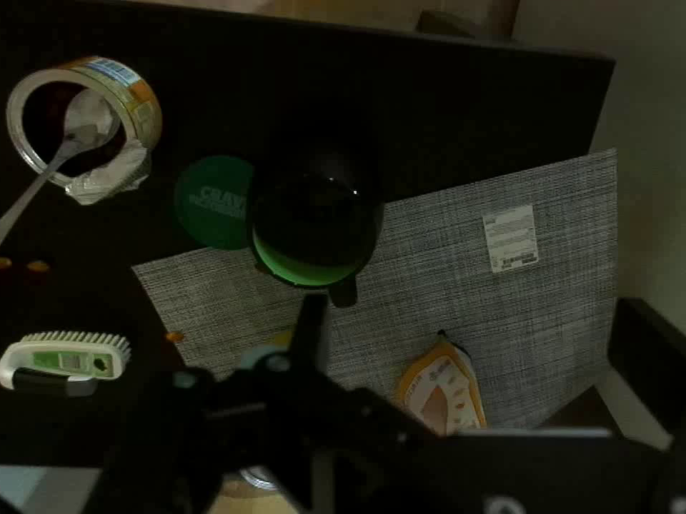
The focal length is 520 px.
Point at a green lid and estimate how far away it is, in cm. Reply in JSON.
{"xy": [212, 184], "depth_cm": 44.8}
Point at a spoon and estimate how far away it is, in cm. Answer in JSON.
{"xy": [91, 120], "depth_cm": 36.5}
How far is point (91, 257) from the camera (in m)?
0.484
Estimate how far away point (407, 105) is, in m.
0.425
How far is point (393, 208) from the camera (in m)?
0.469
